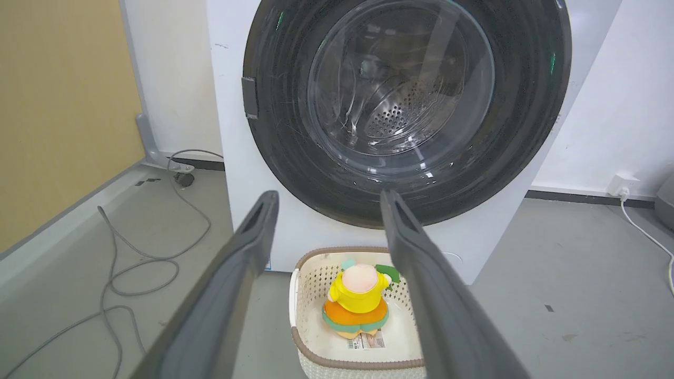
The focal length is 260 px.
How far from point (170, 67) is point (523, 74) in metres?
1.036

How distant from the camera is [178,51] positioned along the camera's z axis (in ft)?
2.839

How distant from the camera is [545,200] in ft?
3.625

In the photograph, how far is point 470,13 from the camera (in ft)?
1.188

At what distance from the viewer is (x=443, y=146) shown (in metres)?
0.494

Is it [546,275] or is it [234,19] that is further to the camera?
[546,275]

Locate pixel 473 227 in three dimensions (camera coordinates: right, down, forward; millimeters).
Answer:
(301, 97, 556)

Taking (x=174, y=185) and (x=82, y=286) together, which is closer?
(x=82, y=286)

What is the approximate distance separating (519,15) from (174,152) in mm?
1178

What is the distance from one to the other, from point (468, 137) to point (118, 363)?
30.97 inches

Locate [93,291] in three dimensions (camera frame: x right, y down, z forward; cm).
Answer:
(-57.3, 25.9, 58.7)

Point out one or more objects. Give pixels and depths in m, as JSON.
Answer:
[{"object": "door", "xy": [405, 99], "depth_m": 0.471}]

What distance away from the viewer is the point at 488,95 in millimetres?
428

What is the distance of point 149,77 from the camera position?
35.76 inches

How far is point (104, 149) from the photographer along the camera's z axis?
0.805 metres

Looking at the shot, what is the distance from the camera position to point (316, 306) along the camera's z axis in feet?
1.952

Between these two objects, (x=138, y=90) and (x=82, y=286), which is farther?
(x=138, y=90)

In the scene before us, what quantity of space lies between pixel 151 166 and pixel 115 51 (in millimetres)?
445
